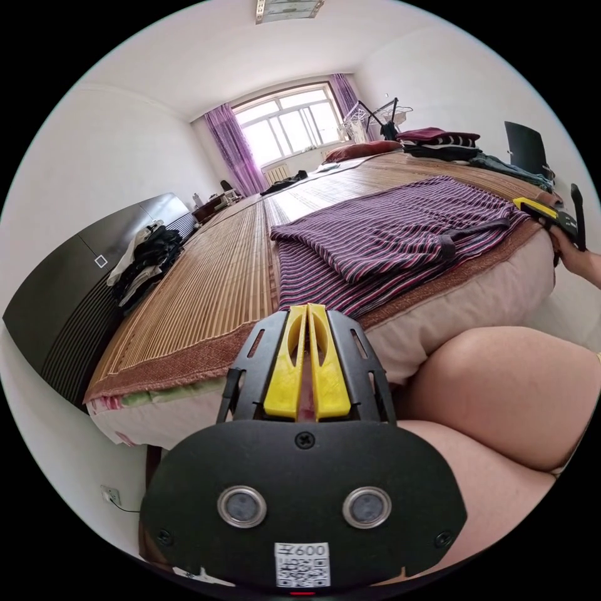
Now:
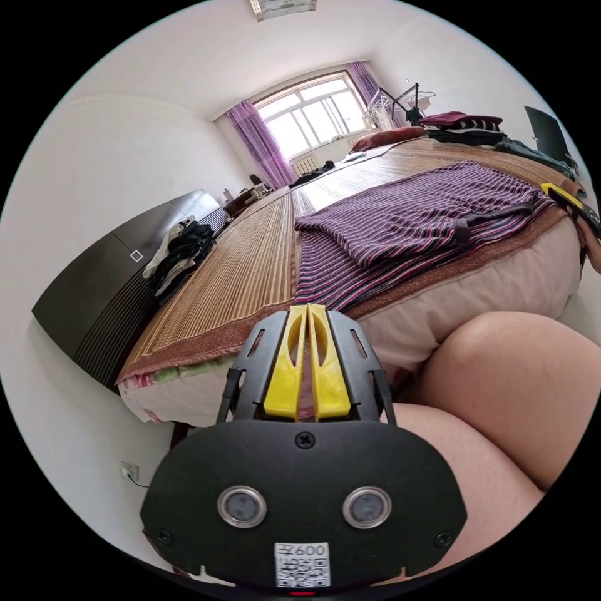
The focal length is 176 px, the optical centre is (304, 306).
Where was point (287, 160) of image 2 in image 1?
[259, 168]
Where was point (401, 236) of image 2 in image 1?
[387, 251]
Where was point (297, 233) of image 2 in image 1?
[272, 242]
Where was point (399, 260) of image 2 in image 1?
[388, 276]
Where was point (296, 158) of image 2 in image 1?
[268, 166]
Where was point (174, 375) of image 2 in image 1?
[145, 399]
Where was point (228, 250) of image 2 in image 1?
[197, 258]
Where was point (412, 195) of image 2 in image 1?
[391, 208]
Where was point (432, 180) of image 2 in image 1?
[410, 194]
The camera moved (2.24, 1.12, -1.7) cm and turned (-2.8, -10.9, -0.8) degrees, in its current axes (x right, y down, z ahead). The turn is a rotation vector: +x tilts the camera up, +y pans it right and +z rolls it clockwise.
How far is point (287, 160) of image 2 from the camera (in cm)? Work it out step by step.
Match in image 1: (259, 168)
Lens distortion: too large to triangulate
Estimated depth ~ 301.2 cm
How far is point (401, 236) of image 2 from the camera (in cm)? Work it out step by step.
Match in image 1: (387, 251)
Lens distortion: too large to triangulate
Estimated depth ~ 21.6 cm
